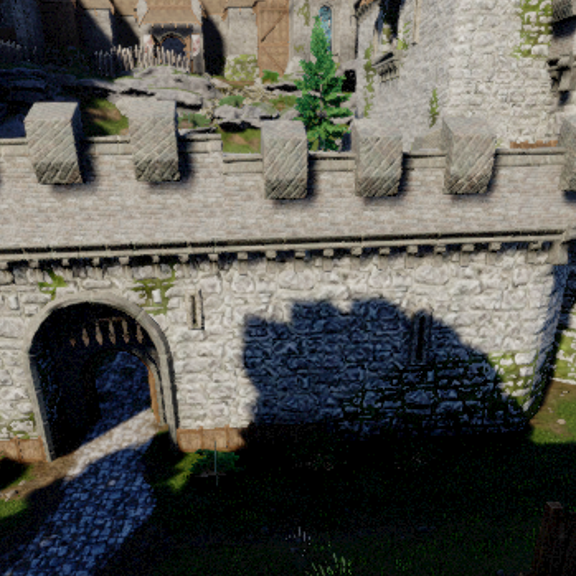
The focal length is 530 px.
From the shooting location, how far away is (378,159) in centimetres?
1769

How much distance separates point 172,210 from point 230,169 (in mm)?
2290

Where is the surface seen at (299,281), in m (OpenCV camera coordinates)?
(0.39, -0.09, 19.41)

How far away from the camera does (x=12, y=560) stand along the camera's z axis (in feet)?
47.8

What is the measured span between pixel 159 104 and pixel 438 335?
12660 mm

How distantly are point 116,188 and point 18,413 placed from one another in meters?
9.43

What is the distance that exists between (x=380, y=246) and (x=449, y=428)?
8476 millimetres

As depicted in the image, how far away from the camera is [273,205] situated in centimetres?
1818

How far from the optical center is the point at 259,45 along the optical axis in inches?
2281

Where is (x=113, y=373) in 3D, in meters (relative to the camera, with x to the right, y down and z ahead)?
(-9.32, 4.68, 27.39)

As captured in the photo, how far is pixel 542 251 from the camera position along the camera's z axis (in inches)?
793

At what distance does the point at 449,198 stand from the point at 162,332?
1102cm

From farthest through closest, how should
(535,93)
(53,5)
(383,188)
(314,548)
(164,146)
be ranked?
(53,5) > (535,93) > (383,188) > (164,146) > (314,548)

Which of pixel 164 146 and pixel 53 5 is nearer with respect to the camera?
pixel 164 146

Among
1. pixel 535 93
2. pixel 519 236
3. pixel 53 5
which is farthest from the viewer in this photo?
pixel 53 5

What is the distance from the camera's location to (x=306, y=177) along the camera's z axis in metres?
17.6

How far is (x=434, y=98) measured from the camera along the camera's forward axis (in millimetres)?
27794

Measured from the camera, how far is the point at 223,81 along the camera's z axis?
5920 cm

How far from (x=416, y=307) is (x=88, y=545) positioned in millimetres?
14053

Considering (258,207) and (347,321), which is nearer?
(258,207)

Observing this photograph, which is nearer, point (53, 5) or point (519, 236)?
point (519, 236)

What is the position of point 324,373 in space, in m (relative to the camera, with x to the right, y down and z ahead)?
(1.40, 3.46, 20.40)

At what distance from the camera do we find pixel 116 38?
61.2 metres
